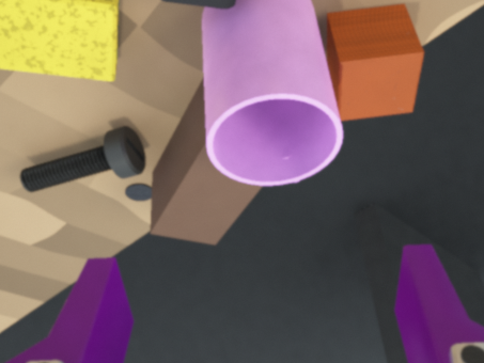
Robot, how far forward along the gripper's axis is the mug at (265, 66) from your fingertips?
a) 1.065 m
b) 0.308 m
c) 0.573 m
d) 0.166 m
d) 0.166 m
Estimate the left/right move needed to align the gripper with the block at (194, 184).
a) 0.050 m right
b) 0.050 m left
b) 0.050 m left
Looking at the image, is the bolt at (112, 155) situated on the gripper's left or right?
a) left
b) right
a) left
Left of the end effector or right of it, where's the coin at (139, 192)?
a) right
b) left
b) left
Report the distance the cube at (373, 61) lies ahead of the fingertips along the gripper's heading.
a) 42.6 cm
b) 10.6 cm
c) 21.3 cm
c) 21.3 cm
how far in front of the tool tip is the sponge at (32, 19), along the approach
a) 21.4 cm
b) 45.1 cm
a) 21.4 cm
